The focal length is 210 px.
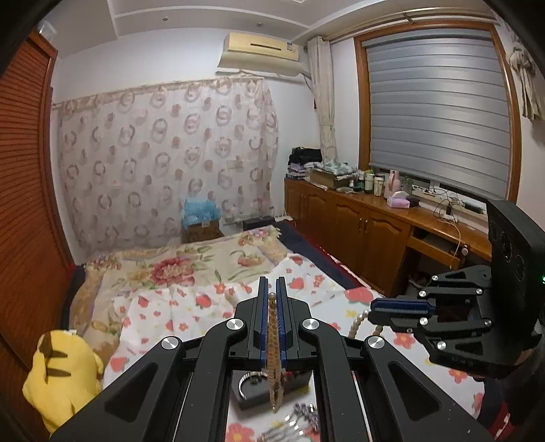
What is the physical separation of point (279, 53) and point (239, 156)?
1.209m

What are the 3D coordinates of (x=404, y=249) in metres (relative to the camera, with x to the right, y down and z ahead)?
(0.890, 0.124, 1.211)

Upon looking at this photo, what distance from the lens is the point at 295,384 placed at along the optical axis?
0.267 meters

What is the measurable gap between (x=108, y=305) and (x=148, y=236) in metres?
1.267

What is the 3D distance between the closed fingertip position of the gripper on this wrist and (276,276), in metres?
0.882

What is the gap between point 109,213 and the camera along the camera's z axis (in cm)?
156.6

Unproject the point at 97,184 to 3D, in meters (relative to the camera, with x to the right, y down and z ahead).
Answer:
(-1.636, -0.440, 1.415)

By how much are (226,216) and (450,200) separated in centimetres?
210.9

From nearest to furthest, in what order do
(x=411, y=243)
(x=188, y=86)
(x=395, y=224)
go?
(x=411, y=243)
(x=395, y=224)
(x=188, y=86)

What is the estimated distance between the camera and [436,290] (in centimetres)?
14.3

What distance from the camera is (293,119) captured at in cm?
213.4

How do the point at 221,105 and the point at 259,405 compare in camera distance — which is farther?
the point at 221,105

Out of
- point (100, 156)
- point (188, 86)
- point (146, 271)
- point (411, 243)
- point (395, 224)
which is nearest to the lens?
point (146, 271)

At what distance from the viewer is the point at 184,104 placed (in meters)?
1.575

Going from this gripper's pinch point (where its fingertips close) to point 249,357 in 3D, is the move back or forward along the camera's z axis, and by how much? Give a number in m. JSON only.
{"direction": "back", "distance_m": 0.064}

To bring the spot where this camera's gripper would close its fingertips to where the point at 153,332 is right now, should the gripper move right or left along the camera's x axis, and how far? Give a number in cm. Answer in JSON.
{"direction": "left", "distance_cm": 45.7}

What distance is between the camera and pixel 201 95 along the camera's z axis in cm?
161.0

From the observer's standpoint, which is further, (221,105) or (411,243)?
(221,105)

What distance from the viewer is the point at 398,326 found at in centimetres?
13.0

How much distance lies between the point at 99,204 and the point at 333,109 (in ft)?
8.449

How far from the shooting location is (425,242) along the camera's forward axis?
106.4cm

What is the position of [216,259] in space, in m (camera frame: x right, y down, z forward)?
(-0.332, 0.170, 1.215)

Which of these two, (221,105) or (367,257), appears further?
(221,105)

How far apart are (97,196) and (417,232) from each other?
2653 mm

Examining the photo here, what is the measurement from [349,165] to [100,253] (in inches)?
108.07

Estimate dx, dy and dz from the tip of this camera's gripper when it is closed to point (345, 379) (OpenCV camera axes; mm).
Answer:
(23, 11, -81)

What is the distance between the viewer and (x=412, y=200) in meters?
1.346
